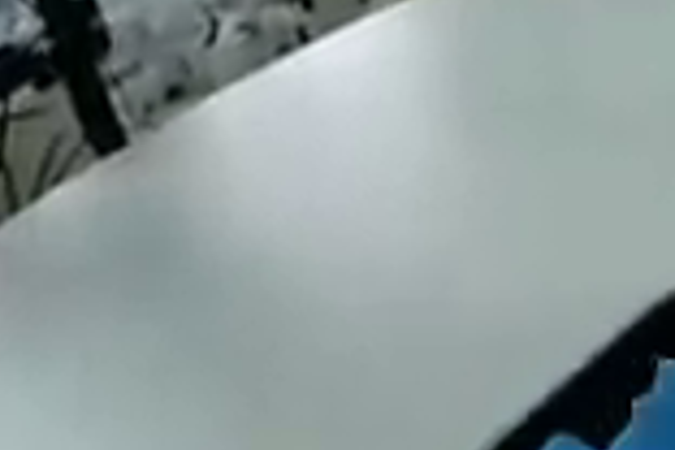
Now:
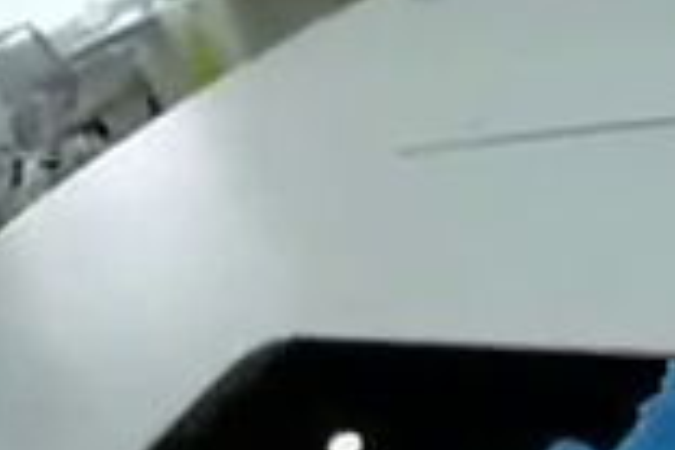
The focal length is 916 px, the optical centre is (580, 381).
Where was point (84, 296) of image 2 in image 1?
[373, 173]
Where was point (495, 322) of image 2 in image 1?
out of view
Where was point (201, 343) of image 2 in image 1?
[569, 263]
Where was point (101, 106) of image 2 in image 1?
out of view
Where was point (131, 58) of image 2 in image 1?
out of view
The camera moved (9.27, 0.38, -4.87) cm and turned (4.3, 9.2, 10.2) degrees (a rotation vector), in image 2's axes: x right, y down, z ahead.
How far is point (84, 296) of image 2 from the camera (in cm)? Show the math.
Same point in image 1: (373, 173)
Lens distortion: too large to triangulate
Depth by eye: about 42.8 cm
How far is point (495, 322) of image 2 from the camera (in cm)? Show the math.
Same point in image 1: out of view, so can't triangulate
Depth by eye: about 27.9 cm
